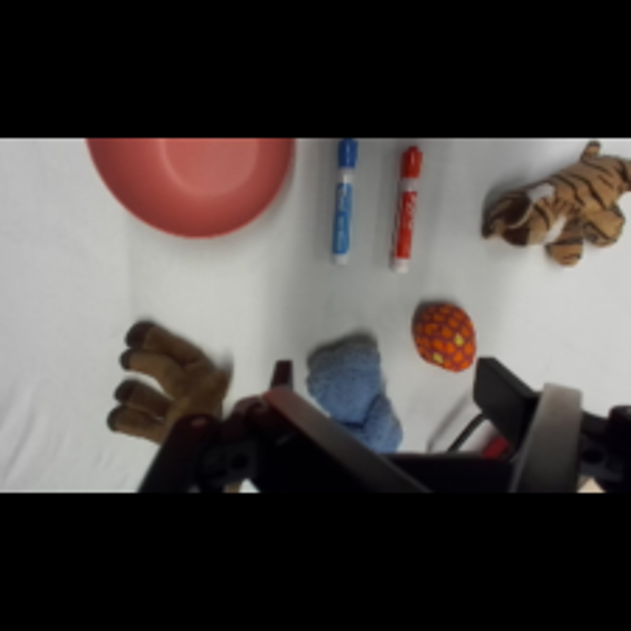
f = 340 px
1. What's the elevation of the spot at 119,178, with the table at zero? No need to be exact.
about 4 cm
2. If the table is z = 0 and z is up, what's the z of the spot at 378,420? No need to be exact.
about 6 cm
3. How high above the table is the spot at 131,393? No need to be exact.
about 2 cm
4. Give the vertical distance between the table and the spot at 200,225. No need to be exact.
about 3 cm
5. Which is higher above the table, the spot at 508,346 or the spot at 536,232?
the spot at 536,232
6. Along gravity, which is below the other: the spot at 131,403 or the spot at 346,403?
the spot at 131,403
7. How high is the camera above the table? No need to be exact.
about 37 cm
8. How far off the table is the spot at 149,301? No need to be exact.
about 0 cm
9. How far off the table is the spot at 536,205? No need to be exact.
about 6 cm
